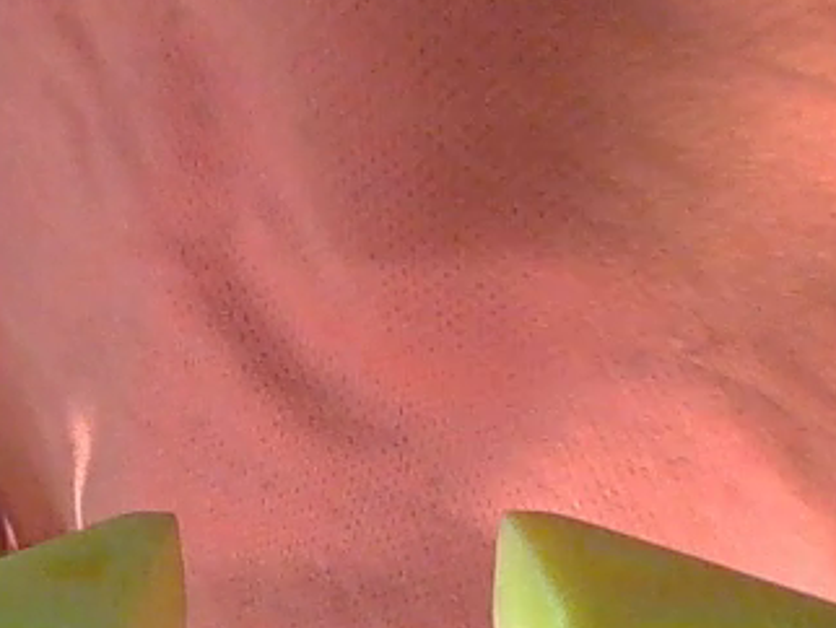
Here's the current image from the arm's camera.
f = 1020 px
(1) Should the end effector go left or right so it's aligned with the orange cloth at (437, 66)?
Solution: Right
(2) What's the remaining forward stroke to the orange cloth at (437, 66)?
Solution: 5.3 cm
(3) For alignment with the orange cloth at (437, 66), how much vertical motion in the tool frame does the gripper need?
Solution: Up: 2.9 cm
